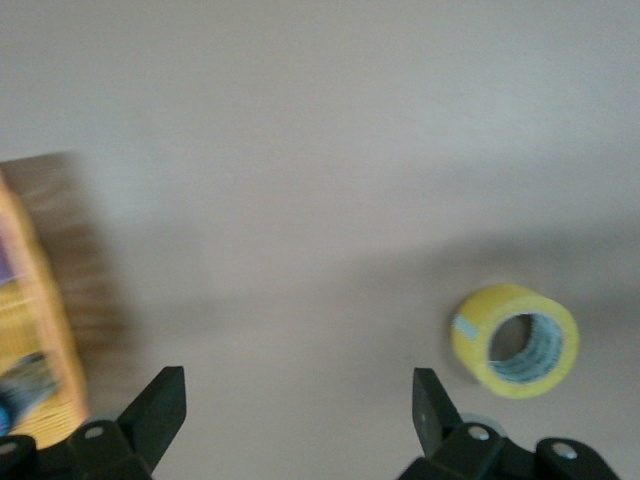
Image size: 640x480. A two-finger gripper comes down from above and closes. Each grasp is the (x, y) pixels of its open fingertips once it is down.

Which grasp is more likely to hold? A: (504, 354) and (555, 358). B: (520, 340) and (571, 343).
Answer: B

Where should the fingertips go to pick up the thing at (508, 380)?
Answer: [[523, 320], [548, 287]]

